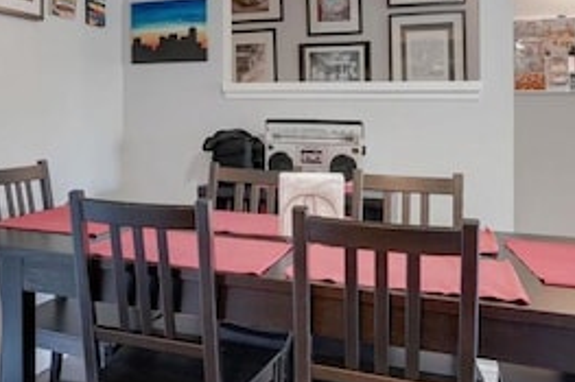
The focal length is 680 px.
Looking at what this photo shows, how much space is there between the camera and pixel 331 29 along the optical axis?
481cm

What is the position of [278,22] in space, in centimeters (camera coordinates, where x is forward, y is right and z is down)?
(491, -7, -121)

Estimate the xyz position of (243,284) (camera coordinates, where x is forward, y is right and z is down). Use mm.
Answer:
(1649, -111, 218)

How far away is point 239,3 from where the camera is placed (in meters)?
4.95

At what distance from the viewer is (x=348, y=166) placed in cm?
332

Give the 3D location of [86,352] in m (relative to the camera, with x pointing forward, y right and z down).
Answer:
(1.68, -0.50, 0.40)

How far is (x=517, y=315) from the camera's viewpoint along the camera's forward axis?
1.55 metres

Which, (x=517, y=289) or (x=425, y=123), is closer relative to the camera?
(x=517, y=289)

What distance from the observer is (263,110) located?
3412 millimetres

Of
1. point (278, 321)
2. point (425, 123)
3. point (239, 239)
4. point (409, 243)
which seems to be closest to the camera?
point (409, 243)

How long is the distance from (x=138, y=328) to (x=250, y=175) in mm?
930

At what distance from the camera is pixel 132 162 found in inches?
143

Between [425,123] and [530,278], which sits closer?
[530,278]

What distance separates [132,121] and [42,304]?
1626 mm

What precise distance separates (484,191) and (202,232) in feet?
6.58

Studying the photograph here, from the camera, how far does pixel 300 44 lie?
16.0 ft

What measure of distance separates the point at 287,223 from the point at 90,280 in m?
0.64

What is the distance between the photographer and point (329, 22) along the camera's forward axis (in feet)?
15.8

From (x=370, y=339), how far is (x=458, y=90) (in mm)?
1845

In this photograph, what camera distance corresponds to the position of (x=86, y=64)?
10.7 feet

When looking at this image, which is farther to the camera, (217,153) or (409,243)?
(217,153)

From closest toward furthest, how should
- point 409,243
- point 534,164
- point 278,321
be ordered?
point 409,243, point 278,321, point 534,164

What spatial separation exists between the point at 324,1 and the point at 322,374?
12.1 ft
